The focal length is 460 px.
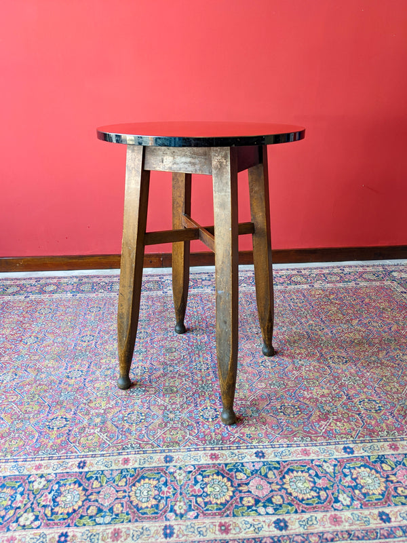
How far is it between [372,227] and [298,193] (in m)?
0.65

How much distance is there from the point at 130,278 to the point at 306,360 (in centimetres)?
98

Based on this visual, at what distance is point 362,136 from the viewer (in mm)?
3225

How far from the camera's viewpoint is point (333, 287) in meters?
3.07

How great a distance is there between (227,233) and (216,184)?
177mm

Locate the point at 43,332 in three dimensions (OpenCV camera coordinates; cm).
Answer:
(-88, 33, 251)

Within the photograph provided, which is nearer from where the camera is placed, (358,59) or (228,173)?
(228,173)

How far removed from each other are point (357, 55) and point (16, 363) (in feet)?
9.23

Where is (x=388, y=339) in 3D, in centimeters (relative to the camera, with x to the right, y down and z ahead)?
(98, 36, 245)

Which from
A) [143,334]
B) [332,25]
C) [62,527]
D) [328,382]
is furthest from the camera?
[332,25]

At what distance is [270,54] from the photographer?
2.99m

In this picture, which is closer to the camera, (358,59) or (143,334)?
(143,334)

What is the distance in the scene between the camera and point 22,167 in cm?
313

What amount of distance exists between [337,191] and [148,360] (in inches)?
75.8

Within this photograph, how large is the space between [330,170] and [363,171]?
25 cm

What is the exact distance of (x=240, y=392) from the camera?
6.64 ft

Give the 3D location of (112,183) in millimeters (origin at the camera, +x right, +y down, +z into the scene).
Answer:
(-628, -609, 3195)

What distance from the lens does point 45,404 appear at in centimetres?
193

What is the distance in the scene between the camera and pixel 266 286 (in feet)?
7.16

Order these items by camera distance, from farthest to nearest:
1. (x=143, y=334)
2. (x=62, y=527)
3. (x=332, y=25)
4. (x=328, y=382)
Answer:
1. (x=332, y=25)
2. (x=143, y=334)
3. (x=328, y=382)
4. (x=62, y=527)

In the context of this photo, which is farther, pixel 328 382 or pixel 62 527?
pixel 328 382

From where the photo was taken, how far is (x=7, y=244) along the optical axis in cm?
329

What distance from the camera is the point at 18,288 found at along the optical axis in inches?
120
